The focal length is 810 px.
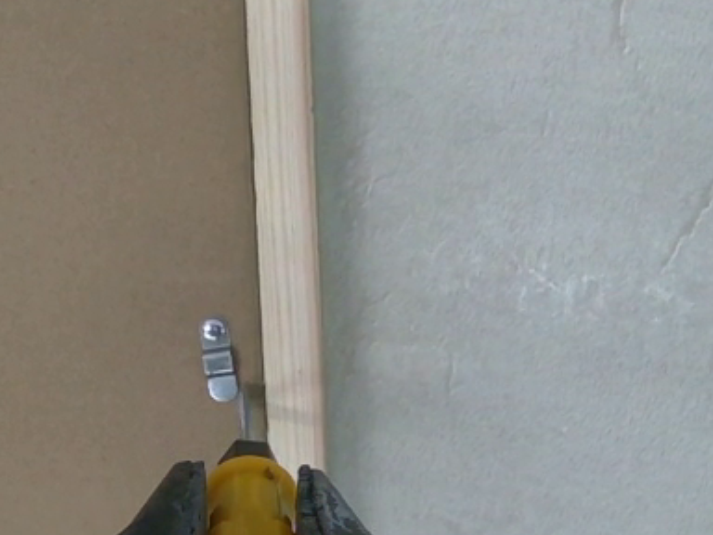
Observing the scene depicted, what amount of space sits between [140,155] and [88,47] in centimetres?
3.0

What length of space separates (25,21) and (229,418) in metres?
0.116

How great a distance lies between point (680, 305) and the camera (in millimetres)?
221

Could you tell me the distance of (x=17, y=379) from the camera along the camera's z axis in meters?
0.210

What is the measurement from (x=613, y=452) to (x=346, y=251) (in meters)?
0.091

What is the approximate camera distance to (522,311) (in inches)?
8.69

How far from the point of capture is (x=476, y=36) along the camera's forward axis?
21.5cm

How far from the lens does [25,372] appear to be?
0.210 m

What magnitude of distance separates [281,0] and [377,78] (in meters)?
0.032

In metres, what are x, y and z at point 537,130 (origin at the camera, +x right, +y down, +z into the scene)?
(0.046, -0.034, 0.217)

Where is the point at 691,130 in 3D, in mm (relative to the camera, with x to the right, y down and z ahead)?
(84, -34, 218)

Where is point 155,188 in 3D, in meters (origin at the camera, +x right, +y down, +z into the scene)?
(-0.053, -0.020, 0.208)

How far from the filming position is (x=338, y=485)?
0.224 meters

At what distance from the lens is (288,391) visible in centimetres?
20.7

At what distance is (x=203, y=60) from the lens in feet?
0.677

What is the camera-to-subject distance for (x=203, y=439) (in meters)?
0.212

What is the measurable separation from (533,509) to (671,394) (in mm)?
48

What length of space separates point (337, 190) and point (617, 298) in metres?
0.079
